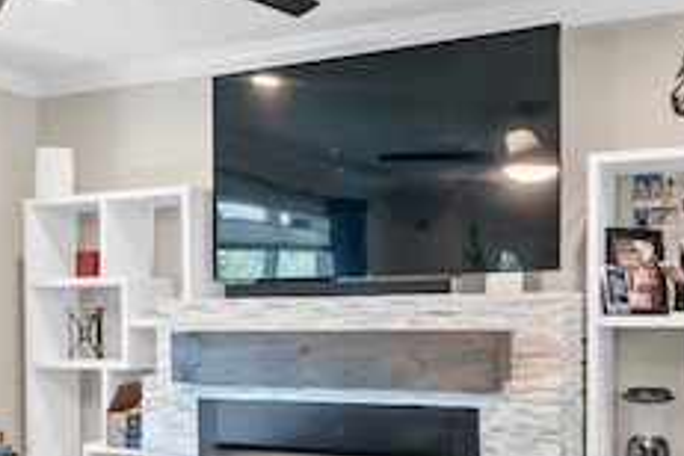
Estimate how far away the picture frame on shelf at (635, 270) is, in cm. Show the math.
Edges: (635, 227), (635, 314)
Actual size ≈ 29.8 cm
Size in the image = 314 − 227 = 87 px
Focal length ≈ 900 px
Distance from the camera = focal length × actual size / size in the image = 900 × 29.8 / 87 = 308.3 cm
